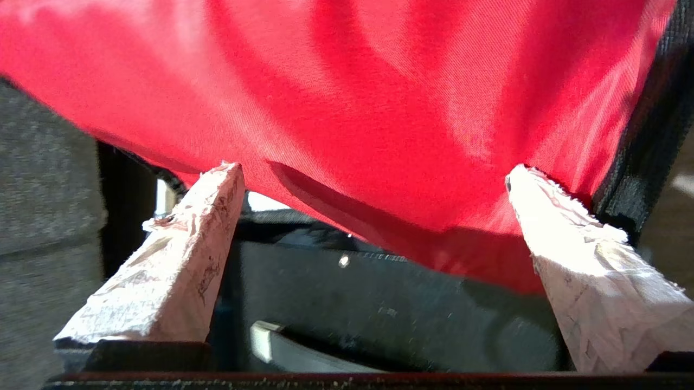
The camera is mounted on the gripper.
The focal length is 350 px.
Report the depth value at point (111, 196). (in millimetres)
Looking through the camera, point (111, 196) is about 596 millimetres away.
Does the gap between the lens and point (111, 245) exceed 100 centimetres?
no
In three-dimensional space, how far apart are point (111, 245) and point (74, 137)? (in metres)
Between point (111, 245) and point (74, 137), the distance is 0.194 metres.
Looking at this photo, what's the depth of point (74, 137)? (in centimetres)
The z-distance from the camera to point (74, 137) is 52.0 centimetres.
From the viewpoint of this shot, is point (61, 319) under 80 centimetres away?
yes
